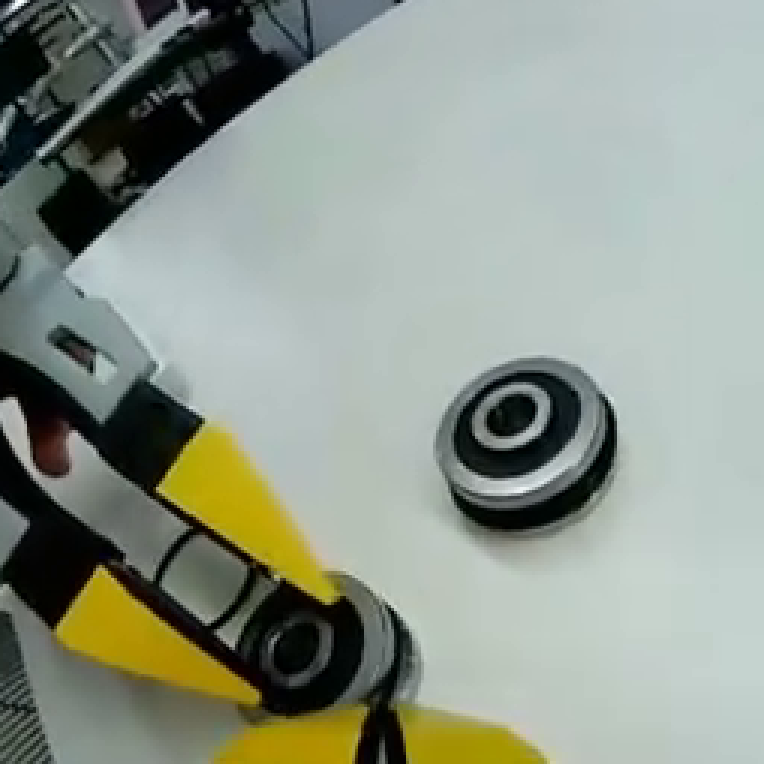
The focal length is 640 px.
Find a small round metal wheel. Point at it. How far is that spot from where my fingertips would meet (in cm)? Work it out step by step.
Where the fingertips would meet: at (380, 700), depth: about 12.5 cm
Small round metal wheel: at (524, 443), depth: about 13.9 cm
Ahead = object depth - fingertip depth = 13.9 - 12.5 = 1.4 cm
Right of the fingertips: about 3.2 cm
Down from the fingertips: about -5.4 cm
Total distance = sqrt(ahead^2 + right^2 + down^2) = sqrt(1.4^2 + 3.2^2 + (-5.4)^2) = 6.4 cm
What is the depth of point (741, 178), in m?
0.186
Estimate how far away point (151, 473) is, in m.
0.140
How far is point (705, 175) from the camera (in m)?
0.197
